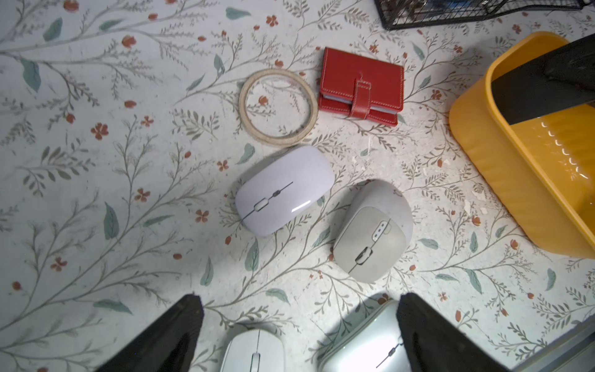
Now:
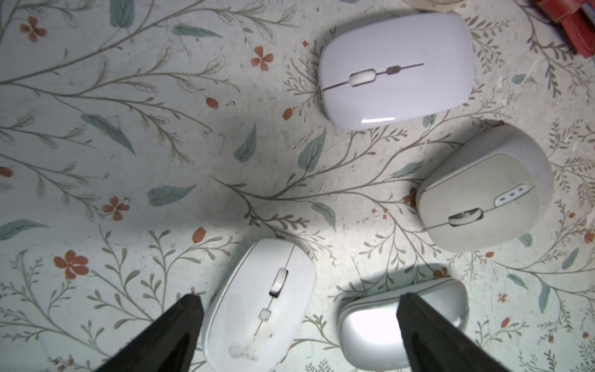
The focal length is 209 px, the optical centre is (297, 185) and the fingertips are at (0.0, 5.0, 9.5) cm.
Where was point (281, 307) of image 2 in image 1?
out of view
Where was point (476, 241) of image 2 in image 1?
[380, 268]
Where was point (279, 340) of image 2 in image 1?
out of view
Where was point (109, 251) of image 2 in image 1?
out of view
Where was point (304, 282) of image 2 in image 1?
[274, 358]
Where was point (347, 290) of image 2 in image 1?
[318, 348]
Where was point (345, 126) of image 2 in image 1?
[264, 234]
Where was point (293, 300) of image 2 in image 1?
out of view
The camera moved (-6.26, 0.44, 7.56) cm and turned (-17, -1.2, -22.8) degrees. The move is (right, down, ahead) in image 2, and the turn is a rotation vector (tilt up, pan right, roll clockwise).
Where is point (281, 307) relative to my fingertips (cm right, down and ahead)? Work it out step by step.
In image 1: out of view, so can't triangulate
Estimated depth ~ 13.8 cm
Right of the camera ~ -1.0 cm
Down from the camera ~ 7.5 cm
Offset = (right, down, depth) - fingertips = (-1.0, 7.5, 13.8) - (0.0, 5.0, 9.5) = (-1.0, 2.5, 4.3) cm
If I closed now, would that point be between the fingertips? no
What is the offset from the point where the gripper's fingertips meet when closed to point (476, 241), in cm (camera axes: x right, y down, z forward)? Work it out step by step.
In image 1: (380, 268)
Lens distortion: small
Without the rotation = (380, 268) rotated by (17, 1.2, 22.8) degrees = (354, 228)
Shift in x = 354 - 476 = -122 px
Pixels from centre = 354 - 297 = 57 px
Depth = (focal length * move right - pixels from centre * move ahead) / shift = (209 * (-6.26) - 57 * 7.56) / (-122) = (-1308.34 - 430.92) / (-122) = -1739.26 / (-122) = 14.3 cm
Right of the camera ~ 12.3 cm
Down from the camera ~ 3.6 cm
Offset = (right, down, depth) - fingertips = (12.3, 3.6, 14.3) - (0.0, 5.0, 9.5) = (12.3, -1.4, 4.8) cm
If I closed now, would that point be between the fingertips? no
